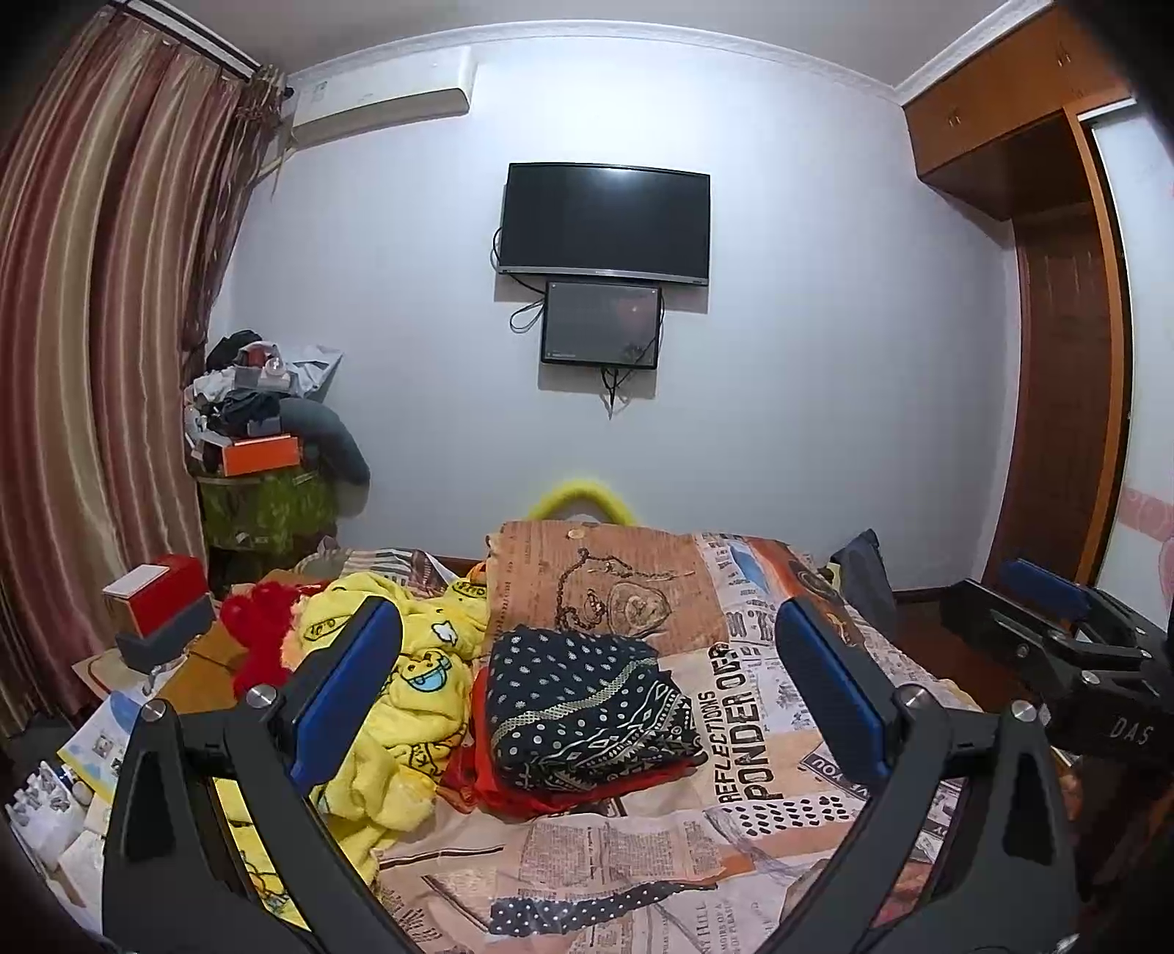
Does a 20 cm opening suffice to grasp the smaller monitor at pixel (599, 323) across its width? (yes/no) No
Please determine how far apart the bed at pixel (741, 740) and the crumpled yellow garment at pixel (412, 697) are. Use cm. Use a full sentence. The bed at pixel (741, 740) and the crumpled yellow garment at pixel (412, 697) are 38.5 cm apart.
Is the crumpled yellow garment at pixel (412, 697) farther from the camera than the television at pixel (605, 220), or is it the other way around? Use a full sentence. Of the crumpled yellow garment at pixel (412, 697) and the television at pixel (605, 220), the more remote from the camera is the television.
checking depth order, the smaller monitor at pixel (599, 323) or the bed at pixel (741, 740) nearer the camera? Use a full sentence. Of the bed at pixel (741, 740) and the smaller monitor at pixel (599, 323), the one nearer the lens is the bed.
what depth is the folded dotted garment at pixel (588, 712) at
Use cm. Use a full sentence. The range from the camera to the folded dotted garment at pixel (588, 712) is 41.3 cm.
